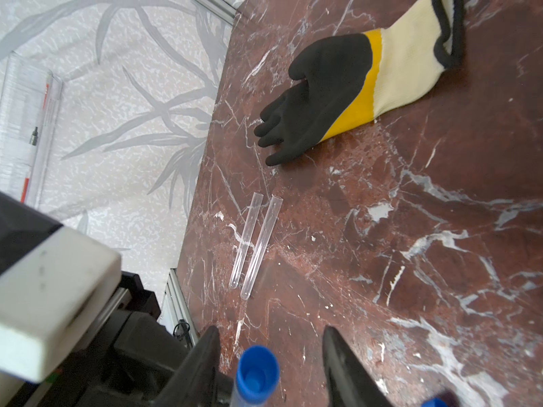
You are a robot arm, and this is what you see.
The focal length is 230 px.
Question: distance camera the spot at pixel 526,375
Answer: 118 mm.

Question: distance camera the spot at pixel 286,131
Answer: 276 mm.

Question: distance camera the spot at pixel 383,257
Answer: 186 mm.

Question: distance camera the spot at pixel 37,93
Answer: 422 mm.

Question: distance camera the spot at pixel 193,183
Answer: 697 mm.

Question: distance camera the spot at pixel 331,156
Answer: 250 mm.

